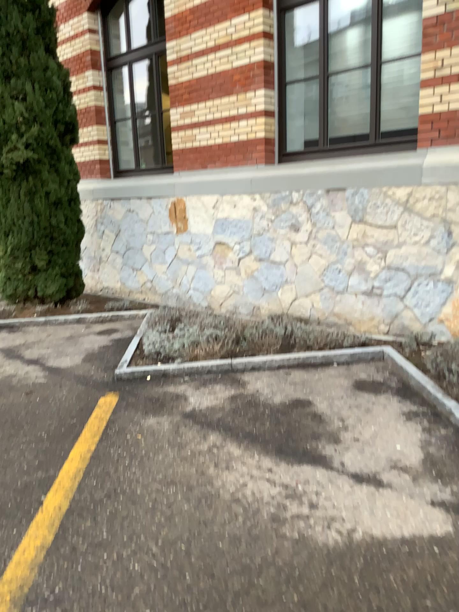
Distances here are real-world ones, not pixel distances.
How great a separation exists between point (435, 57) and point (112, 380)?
3836 mm

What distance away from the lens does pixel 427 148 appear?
4.37m

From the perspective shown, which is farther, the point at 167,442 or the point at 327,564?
the point at 167,442

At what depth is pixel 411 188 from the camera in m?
4.43

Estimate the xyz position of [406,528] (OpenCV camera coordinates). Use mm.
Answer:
(775, 998, 2205)

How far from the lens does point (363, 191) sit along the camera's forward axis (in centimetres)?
474

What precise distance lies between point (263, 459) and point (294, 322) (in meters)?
2.10

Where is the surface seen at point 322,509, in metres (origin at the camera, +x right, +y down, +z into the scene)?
(0.44, 0.98, 2.36)

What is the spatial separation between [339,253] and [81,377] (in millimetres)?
2693

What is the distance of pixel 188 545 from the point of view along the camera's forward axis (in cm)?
219

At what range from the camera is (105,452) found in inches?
121

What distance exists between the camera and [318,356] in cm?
443

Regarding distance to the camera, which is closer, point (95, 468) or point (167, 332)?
point (95, 468)

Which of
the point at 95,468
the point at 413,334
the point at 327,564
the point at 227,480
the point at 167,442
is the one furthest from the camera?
the point at 413,334

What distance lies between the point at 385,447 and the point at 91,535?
1.66 meters

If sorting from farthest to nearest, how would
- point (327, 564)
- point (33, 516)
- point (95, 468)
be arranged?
point (95, 468), point (33, 516), point (327, 564)

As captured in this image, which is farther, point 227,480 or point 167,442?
point 167,442

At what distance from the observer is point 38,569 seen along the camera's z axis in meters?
2.12

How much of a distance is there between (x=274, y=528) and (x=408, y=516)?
2.00ft

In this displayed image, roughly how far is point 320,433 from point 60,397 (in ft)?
6.96

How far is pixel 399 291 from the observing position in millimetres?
4660

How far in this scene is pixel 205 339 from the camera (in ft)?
15.4

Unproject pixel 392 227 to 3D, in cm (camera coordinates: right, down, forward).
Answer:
(148, -65, 458)
